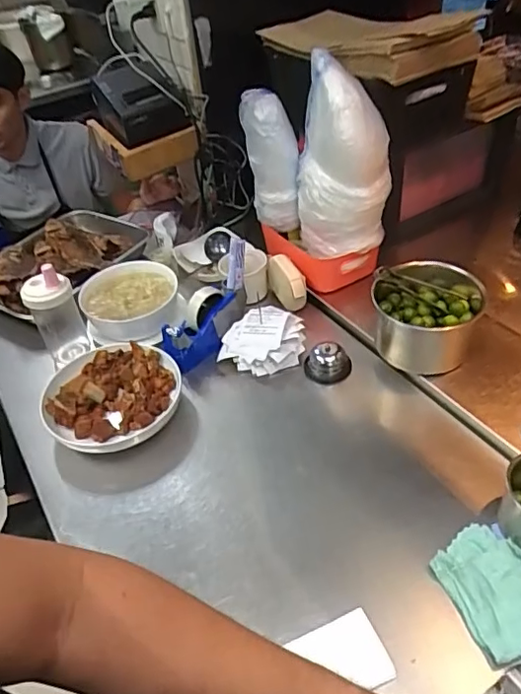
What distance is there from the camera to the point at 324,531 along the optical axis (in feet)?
2.525

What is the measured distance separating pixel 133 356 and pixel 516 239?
2.770ft

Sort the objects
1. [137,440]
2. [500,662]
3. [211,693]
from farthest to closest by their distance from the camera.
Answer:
[137,440]
[500,662]
[211,693]

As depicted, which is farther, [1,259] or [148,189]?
[148,189]

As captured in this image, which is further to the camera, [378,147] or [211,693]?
[378,147]

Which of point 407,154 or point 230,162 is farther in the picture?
point 230,162

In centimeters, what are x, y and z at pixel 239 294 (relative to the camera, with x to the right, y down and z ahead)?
(-3.9, -9.8, 102.3)

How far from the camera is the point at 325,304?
109.5 cm

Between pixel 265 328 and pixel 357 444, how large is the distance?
256mm

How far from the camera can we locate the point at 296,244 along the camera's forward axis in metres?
1.135

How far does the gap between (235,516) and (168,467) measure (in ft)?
0.446

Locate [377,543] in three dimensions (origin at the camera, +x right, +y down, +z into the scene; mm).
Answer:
(156, 263, 738)

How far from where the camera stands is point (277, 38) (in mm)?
1126

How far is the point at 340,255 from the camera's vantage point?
1.048 metres

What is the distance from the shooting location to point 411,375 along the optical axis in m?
0.892

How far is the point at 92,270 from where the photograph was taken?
1.145 metres

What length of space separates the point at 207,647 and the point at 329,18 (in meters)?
1.157

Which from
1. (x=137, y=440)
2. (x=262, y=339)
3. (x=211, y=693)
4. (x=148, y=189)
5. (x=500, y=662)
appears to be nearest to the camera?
(x=211, y=693)

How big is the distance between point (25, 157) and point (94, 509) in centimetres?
98.3

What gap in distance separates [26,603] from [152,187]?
1180mm

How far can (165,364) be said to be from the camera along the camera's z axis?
94.6 cm

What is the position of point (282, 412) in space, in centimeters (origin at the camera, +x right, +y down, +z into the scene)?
(3.6, 10.7, 90.1)

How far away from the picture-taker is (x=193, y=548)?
75.1cm
